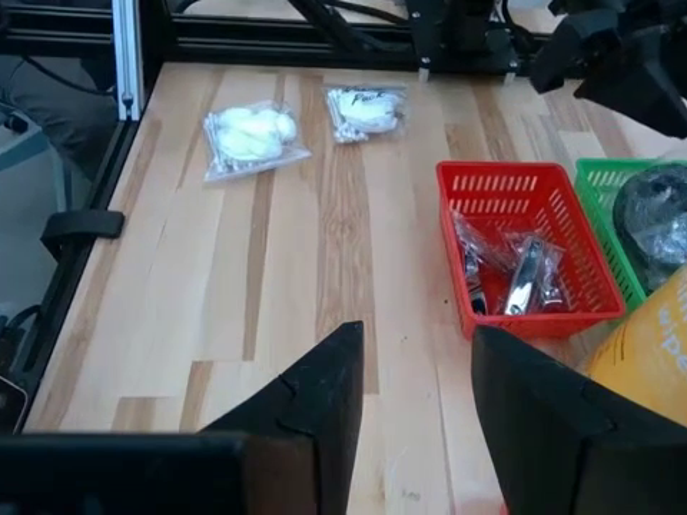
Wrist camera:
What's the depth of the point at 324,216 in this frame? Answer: 422 mm
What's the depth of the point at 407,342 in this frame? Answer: 351 mm
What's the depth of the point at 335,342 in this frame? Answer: 91 mm
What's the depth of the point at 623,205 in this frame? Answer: 366 mm
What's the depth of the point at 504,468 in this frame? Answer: 83 mm
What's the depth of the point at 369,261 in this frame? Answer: 394 mm
